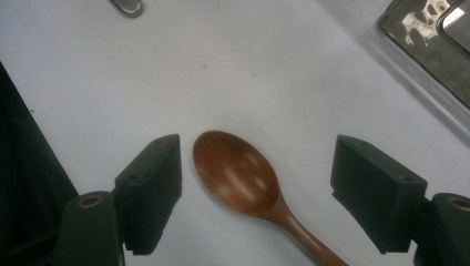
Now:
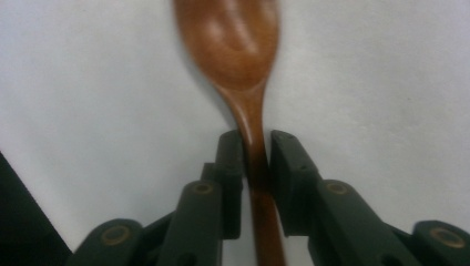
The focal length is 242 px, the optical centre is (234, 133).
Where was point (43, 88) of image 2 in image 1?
hidden
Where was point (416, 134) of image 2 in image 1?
hidden
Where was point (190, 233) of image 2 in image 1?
on the gripper
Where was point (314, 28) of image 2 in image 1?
[311, 148]
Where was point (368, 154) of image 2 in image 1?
hidden
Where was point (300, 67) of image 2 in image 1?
[308, 172]
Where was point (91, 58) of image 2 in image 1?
hidden
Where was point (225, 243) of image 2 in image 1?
out of view
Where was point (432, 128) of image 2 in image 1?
hidden
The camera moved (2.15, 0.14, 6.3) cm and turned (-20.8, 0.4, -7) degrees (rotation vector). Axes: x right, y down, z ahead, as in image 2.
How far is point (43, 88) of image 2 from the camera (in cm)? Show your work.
Match in image 1: hidden, so can't triangulate
Depth ≈ 10.8 cm
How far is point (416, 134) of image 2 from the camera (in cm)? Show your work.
Match in image 1: hidden, so can't triangulate
Depth ≈ 11.1 cm
